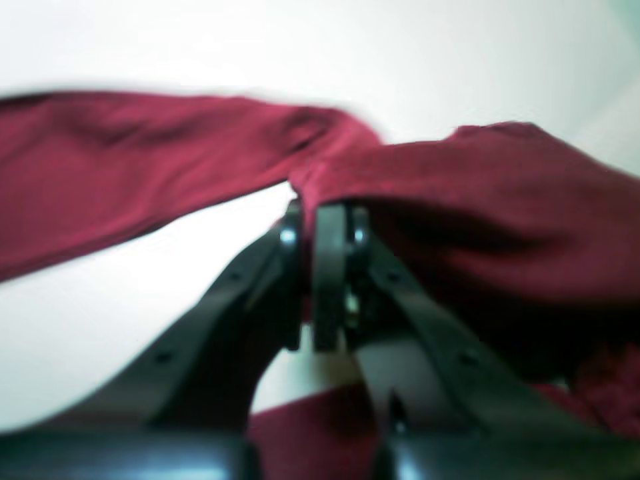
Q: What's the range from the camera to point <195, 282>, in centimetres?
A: 22.9 centimetres
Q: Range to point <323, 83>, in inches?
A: 11.8 inches
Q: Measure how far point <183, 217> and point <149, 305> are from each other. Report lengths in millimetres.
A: 61 millimetres
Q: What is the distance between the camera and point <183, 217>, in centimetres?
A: 24.3 centimetres
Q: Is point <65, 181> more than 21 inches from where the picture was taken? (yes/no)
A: No
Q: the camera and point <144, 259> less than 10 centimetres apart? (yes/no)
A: No
